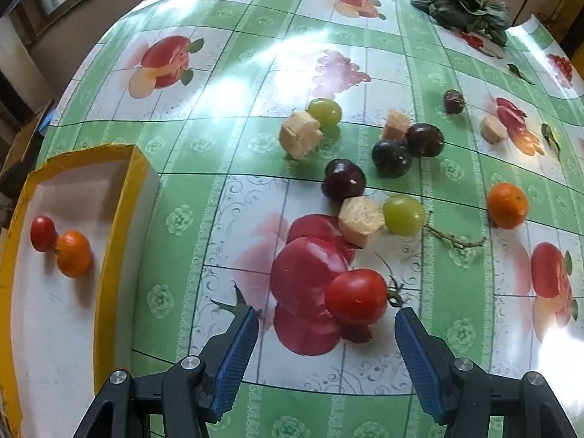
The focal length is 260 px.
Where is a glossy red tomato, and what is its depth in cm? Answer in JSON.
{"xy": [357, 297], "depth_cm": 13.3}
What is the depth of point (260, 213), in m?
0.171
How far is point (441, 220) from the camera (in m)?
0.177
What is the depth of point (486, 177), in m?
0.193
